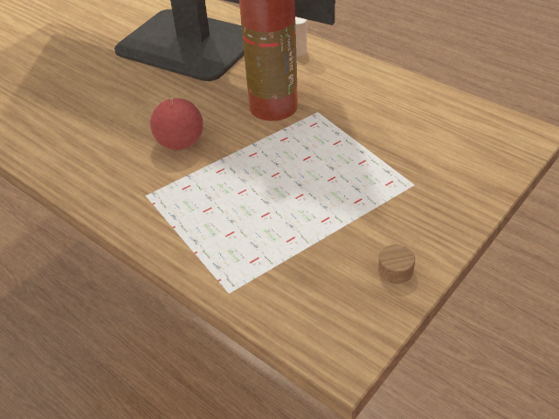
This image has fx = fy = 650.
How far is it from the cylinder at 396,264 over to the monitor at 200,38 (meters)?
~0.597m
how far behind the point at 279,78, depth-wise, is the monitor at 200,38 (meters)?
~0.202m
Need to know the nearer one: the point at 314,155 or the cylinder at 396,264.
the cylinder at 396,264
